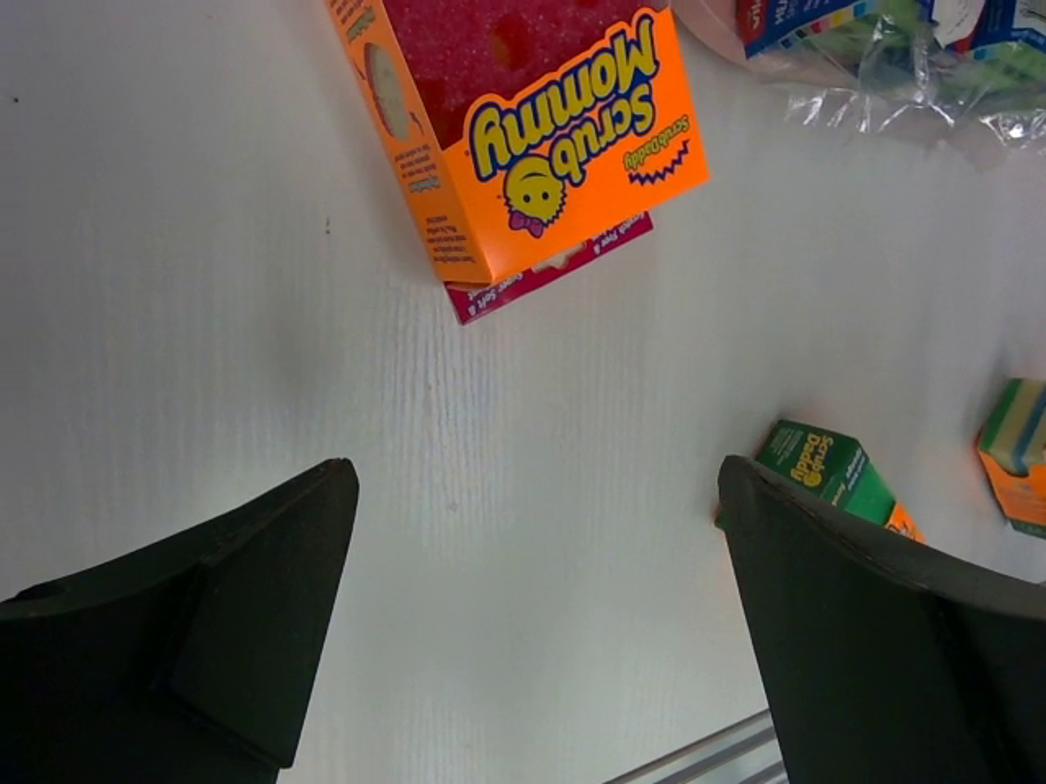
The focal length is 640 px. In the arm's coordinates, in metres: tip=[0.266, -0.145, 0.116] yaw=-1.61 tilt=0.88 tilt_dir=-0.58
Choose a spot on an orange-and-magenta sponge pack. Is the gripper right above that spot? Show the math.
Orange-and-magenta sponge pack: at (535, 121)
Going straight down, the gripper lands at: (392, 411)
Gap right in the image ≈ 0.036 m
Gap up in the image ≈ 0.096 m
Image right, in the arm's axes = (cos(yaw), sin(yaw)) = (cos(-1.61), sin(-1.61)) = (-0.039, -0.999)
Image up, in the arm's axes = (-sin(yaw), cos(yaw)) = (0.999, -0.039)
Move = gap right * image right + gap up * image up = 0.036 * (-0.039, -0.999) + 0.096 * (0.999, -0.039) = (0.095, -0.040) m
Goal = tip + move = (0.266, -0.145) + (0.095, -0.040) = (0.361, -0.185) m
Length of the move = sqrt(0.095^2 + (-0.040)^2) = 0.103 m
Lined up (within 0.02 m)? 0.103 >= 0.02, so no
